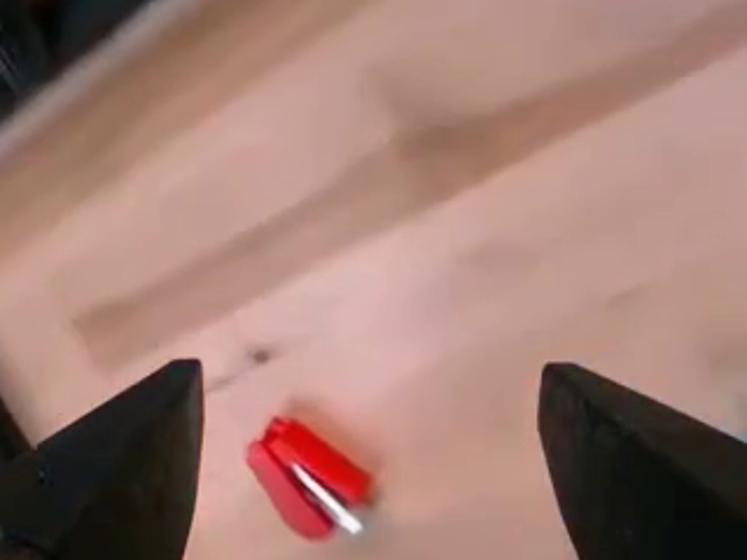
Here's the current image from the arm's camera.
Give the along-axis distance from the fingertip plane to the small red stapler at (309, 479). Measure in cm. Return JSON. -> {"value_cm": 10.8}
How far to the side of the end effector does the small red stapler at (309, 479) lie in cm? Return JSON. Count right as positive. -> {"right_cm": -0.9}
Gripper-frame vertical error to the small red stapler at (309, 479) in cm? Return JSON. Count down as positive. -> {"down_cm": 8.7}
